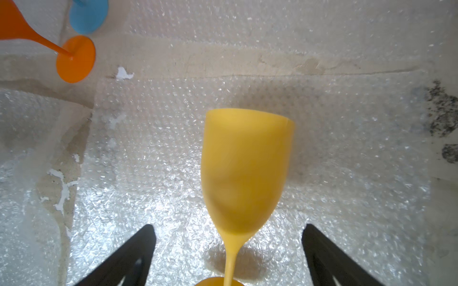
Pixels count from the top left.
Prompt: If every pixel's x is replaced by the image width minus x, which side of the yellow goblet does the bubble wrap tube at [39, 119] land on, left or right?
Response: right

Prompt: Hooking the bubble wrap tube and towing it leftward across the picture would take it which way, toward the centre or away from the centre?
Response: away from the centre

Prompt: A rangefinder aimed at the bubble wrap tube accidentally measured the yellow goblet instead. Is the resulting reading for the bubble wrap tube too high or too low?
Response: too low

